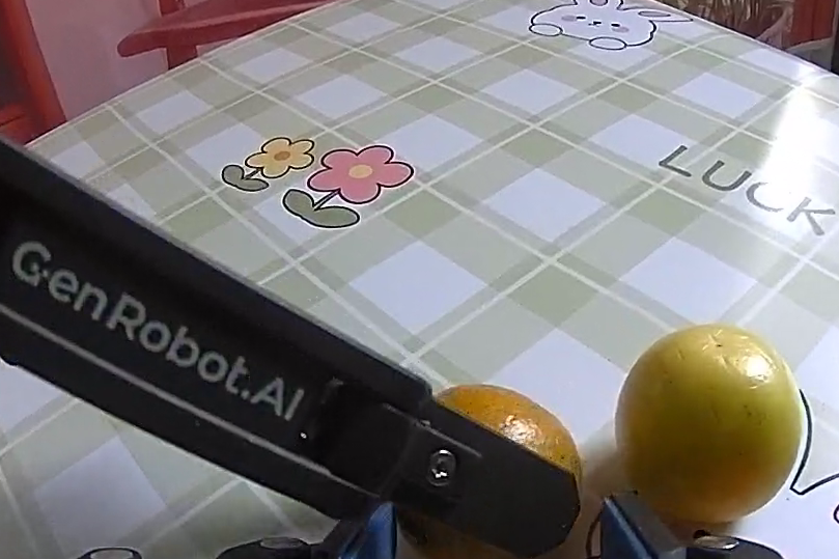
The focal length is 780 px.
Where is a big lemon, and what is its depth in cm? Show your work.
Pixel: (708, 422)
Edge pixels: (616, 425), (802, 425)
Apparent size = 802 - 616 = 186 px
Real size ≈ 4.2 cm
Depth = focal length · real size / apparent size = 780 · 4.2 / 186 = 17.6 cm
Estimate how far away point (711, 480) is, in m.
0.162
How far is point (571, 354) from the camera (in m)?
0.225
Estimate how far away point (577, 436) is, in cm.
20.4
